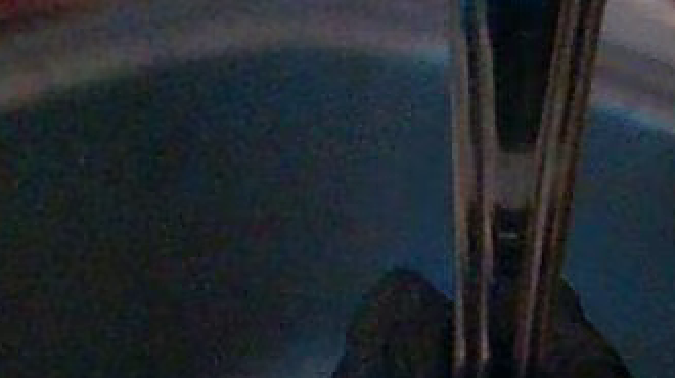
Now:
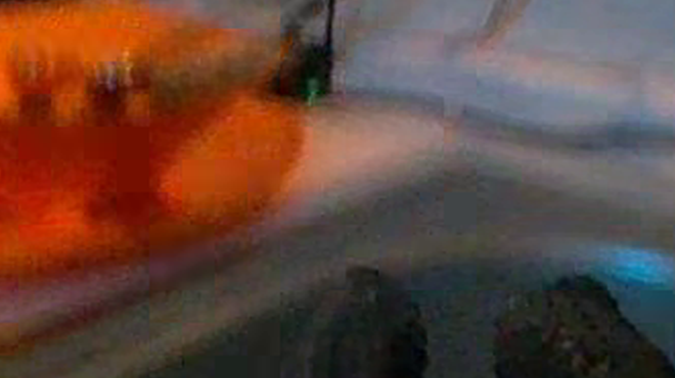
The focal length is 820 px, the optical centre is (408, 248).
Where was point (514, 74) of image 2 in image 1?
out of view
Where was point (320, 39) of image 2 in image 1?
out of view
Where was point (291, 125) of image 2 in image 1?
out of view
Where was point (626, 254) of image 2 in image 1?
hidden
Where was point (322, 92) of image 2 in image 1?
out of view
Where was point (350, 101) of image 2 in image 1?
out of view
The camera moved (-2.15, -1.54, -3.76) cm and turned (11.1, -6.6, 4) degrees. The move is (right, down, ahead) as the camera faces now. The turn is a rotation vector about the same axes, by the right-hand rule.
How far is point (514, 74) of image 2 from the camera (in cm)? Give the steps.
Match in image 1: out of view, so can't triangulate
Estimated depth ~ 43.8 cm
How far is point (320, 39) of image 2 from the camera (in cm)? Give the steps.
Match in image 1: out of view, so can't triangulate
Estimated depth ~ 49.5 cm
